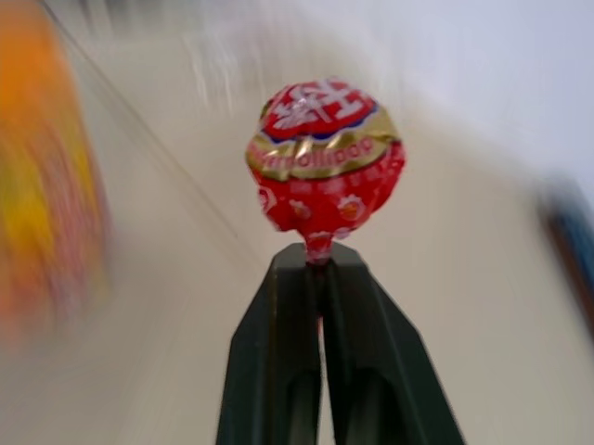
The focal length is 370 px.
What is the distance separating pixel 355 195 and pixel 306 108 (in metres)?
0.023

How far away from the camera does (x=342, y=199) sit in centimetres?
7.4

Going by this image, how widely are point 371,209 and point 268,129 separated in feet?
0.095

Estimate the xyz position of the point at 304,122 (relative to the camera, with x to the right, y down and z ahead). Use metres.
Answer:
(0.003, -0.021, 0.079)

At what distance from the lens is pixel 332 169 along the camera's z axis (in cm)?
7.5

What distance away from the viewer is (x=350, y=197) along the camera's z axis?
7.5 cm

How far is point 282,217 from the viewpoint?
0.260 ft

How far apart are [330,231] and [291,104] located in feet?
0.101

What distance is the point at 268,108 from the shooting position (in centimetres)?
8.8

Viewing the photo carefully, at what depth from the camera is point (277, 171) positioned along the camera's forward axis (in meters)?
0.077

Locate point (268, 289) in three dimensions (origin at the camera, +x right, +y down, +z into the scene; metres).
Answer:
(-0.005, 0.014, 0.074)

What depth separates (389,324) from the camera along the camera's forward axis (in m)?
0.067

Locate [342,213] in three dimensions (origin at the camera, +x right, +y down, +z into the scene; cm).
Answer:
(1.0, -0.2, 7.5)

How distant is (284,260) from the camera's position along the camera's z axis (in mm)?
82

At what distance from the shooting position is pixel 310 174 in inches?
2.95

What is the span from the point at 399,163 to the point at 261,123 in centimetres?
3.3
